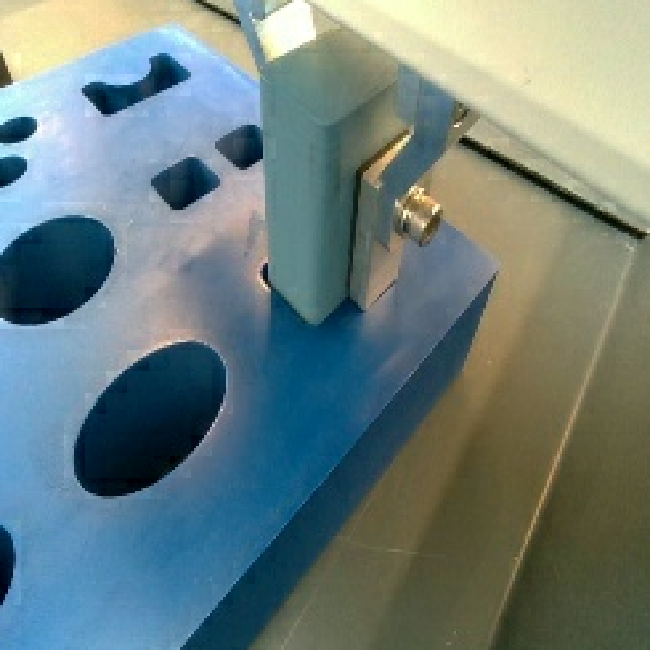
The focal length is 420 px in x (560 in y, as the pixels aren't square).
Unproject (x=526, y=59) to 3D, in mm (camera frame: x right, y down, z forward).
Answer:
(30, -30, 63)

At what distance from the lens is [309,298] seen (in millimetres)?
131

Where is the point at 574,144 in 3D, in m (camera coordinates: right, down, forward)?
(0.037, -0.020, 0.062)

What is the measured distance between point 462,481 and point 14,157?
8.50 inches

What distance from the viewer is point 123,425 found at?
5.10 inches

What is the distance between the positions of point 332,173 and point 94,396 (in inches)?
3.27

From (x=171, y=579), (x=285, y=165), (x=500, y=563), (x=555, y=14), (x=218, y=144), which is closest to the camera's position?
(x=555, y=14)

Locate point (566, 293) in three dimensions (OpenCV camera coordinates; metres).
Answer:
(0.124, -0.012, 0.217)

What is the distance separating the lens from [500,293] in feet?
0.708

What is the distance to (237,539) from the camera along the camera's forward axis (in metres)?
0.099

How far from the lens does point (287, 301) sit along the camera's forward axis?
138mm

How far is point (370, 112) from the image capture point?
0.108m

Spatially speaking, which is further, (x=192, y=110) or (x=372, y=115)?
(x=192, y=110)

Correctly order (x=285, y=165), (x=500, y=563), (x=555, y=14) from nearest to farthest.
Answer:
1. (x=555, y=14)
2. (x=285, y=165)
3. (x=500, y=563)

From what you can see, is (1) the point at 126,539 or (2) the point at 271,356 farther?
(2) the point at 271,356

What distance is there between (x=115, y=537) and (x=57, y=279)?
0.105 metres

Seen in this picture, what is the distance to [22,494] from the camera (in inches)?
4.03

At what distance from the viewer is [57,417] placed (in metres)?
0.114

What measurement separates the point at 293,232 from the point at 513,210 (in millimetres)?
178

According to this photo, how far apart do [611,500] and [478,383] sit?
57 mm

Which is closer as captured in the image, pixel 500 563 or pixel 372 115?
pixel 372 115

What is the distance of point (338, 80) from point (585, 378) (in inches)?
6.12

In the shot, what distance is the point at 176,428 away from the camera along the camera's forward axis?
14.8cm
